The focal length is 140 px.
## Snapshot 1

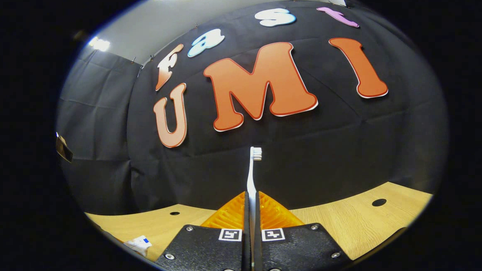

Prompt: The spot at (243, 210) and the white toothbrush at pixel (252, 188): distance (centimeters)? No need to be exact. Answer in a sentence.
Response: The actual distance between the spot at (243, 210) and the white toothbrush at pixel (252, 188) is close to 4 cm.

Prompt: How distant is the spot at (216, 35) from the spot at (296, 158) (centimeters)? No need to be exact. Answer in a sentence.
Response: A straight line from the spot at (296, 158) to the spot at (216, 35) would be 81 cm long.

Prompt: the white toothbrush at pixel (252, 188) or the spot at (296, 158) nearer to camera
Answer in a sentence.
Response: Of the white toothbrush at pixel (252, 188) and the spot at (296, 158), the camera is closer to the white toothbrush at pixel (252, 188).

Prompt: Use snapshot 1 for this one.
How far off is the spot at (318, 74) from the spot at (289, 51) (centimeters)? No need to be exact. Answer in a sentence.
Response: The straight-line distance between the spot at (289, 51) and the spot at (318, 74) is 15 cm.

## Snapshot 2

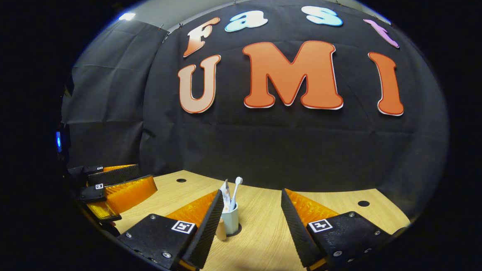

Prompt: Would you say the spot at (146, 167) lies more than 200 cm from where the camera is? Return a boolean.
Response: False

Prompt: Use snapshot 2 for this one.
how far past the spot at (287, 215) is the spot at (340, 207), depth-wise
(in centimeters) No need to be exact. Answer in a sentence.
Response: Relative to the camera, the spot at (340, 207) is deeper than the spot at (287, 215) by 21 cm.

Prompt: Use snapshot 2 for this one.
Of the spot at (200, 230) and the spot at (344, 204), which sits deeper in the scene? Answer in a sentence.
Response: Comparing how far the spot at (200, 230) and the spot at (344, 204) are from the camera, the farther is the spot at (344, 204).

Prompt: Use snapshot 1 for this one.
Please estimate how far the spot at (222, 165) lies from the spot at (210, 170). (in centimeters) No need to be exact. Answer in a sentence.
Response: Between the spot at (222, 165) and the spot at (210, 170), the distance is 7 cm.

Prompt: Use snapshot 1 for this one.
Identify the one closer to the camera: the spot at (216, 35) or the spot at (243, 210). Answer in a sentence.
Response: When the spot at (216, 35) and the spot at (243, 210) are compared by distance to the camera, the closer is the spot at (243, 210).

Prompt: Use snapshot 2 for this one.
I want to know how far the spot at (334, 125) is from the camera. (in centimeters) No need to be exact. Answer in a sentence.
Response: The camera sees the spot at (334, 125) at a depth of 37 cm.

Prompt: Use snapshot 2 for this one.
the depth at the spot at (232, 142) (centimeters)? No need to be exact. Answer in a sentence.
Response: The depth of the spot at (232, 142) is 56 cm.

